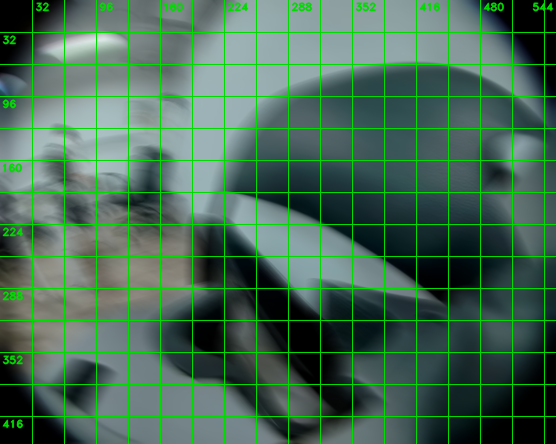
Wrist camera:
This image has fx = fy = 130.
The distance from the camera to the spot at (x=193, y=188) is 996 mm.
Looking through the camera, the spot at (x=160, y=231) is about 1329 mm away.
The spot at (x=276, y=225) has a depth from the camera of 333 mm.
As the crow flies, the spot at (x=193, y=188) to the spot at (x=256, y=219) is 945 mm.
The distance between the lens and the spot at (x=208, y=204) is 707 mm.
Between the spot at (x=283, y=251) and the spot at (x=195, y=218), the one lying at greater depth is the spot at (x=195, y=218).
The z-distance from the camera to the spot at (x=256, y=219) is 394 mm.
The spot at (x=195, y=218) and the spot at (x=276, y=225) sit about 1147 mm from each other.
